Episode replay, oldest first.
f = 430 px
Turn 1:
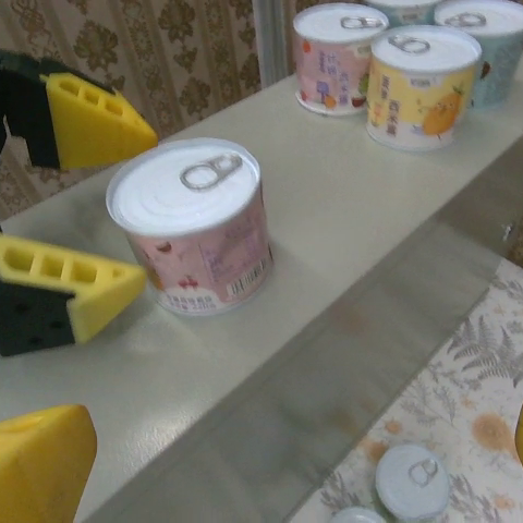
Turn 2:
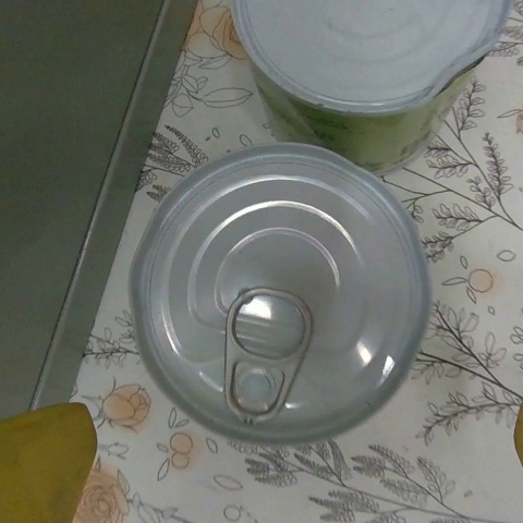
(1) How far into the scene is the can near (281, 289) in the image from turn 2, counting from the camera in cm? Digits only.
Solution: 10.5
